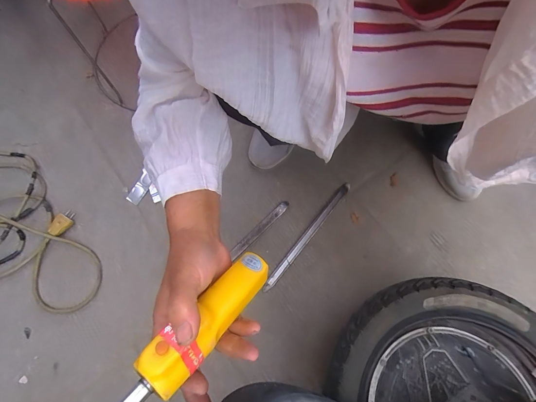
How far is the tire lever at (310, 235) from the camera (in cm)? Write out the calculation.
Edges: (348, 183), (263, 291)
Physical size ~ 29.1 cm
Size in pixels = sqrt((348 - 263)**2 + (291 - 183)**2) = 137 px
Focal length ~ 290 px
Distance = focal length * physical size / size in pixels = 290 * 29.1 / 137 = 61.6 cm
